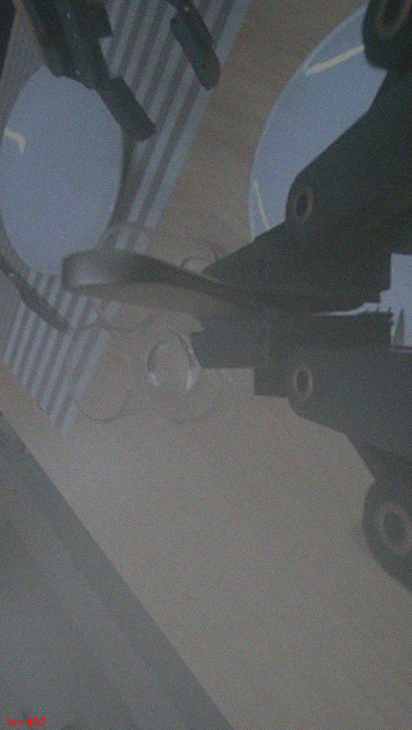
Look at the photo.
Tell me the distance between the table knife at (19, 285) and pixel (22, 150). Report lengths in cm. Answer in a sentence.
The Euclidean distance from the table knife at (19, 285) to pixel (22, 150) measures 14.5 centimetres.
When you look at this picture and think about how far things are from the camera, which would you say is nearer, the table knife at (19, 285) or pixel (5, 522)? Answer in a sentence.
Of the table knife at (19, 285) and pixel (5, 522), the lower depth value goes to the table knife at (19, 285).
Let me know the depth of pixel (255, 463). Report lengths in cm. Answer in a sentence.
In this image, the depth of pixel (255, 463) is roughly 35.4 centimetres.
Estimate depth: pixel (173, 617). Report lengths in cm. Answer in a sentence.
The camera is separated from pixel (173, 617) by 42.1 centimetres.
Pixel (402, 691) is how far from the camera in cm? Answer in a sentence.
By my estimate, pixel (402, 691) is 29.7 centimetres from the camera.
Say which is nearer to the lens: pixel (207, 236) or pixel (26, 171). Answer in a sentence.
Of pixel (207, 236) and pixel (26, 171), the lower depth value goes to pixel (207, 236).
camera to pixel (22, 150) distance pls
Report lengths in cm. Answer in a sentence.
The z-distance from the camera to pixel (22, 150) is 49.3 centimetres.
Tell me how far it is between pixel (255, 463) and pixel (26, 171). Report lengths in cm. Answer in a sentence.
distance from pixel (255, 463) to pixel (26, 171) is roughly 39.7 centimetres
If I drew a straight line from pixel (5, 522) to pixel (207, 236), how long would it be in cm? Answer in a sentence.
In the real scene, pixel (5, 522) and pixel (207, 236) are separated by 175.3 centimetres, point to point.
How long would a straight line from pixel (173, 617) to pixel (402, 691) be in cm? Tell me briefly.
Straight-line distance, pixel (173, 617) to pixel (402, 691): 20.4 centimetres.
